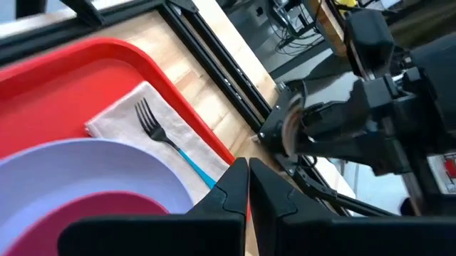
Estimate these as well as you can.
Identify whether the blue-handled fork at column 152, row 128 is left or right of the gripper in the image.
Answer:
left
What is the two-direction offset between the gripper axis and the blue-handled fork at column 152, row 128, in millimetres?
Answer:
left by 123 millimetres / down by 57 millimetres
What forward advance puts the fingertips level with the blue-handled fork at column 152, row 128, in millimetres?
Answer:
221 millimetres
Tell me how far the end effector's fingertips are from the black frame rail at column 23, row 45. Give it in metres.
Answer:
0.303 metres
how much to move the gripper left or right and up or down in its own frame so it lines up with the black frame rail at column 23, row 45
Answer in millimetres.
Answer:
left by 241 millimetres / up by 58 millimetres
